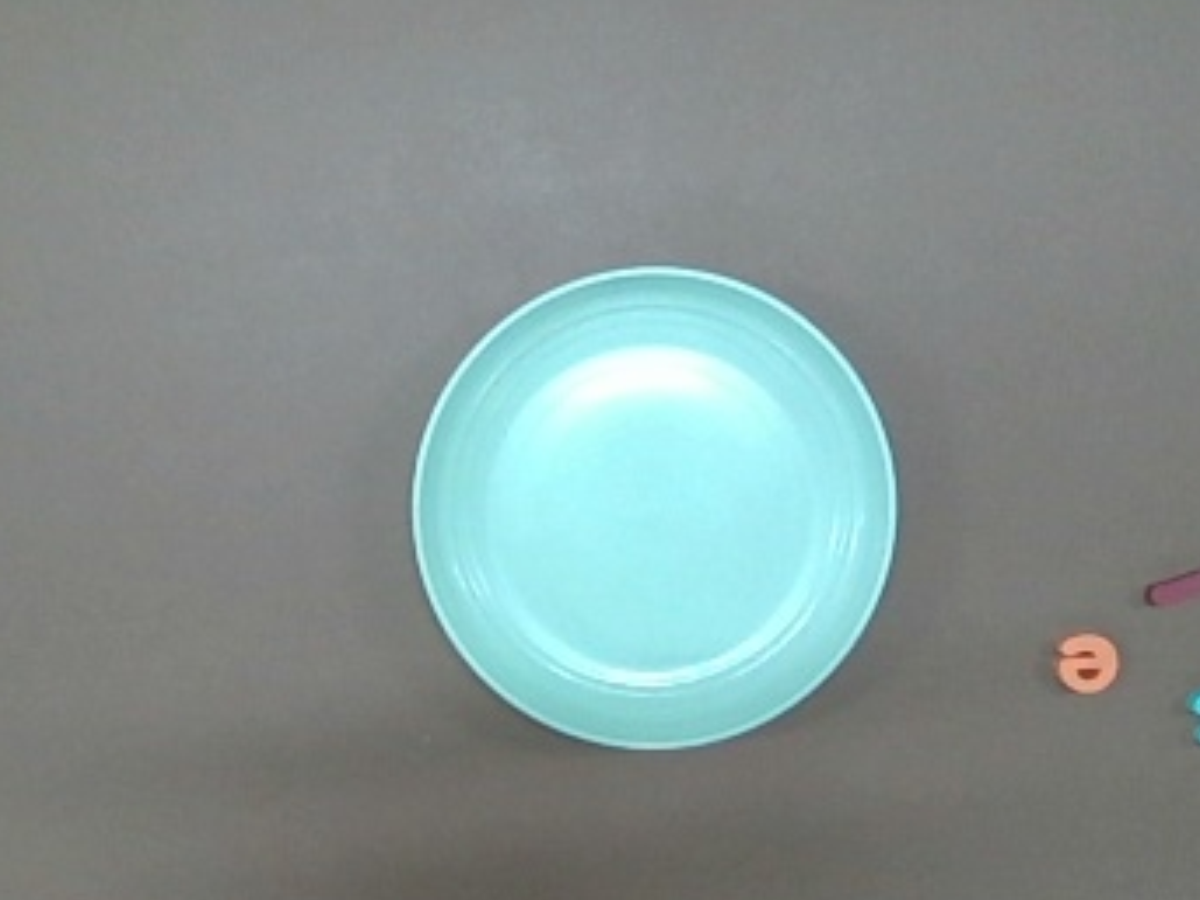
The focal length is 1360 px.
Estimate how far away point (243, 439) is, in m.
0.579
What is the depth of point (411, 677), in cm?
58.8
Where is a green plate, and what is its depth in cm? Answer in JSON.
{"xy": [659, 471], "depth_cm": 57.0}
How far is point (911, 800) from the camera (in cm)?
58.8
